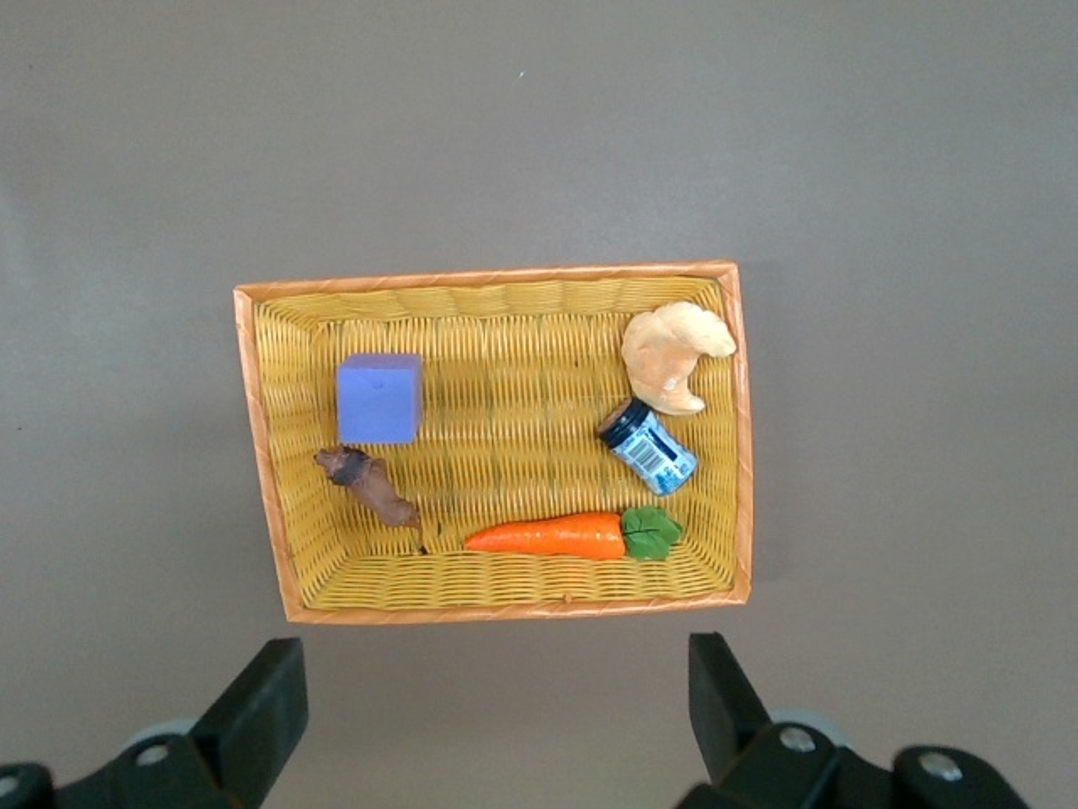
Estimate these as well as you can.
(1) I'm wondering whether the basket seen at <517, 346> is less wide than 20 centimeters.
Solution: Nope.
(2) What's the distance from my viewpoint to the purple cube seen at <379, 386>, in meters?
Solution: 0.511 meters.
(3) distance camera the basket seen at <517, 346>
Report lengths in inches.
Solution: 22.4 inches.
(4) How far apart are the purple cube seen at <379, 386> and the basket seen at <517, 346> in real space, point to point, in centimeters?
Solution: 12.6 centimeters.
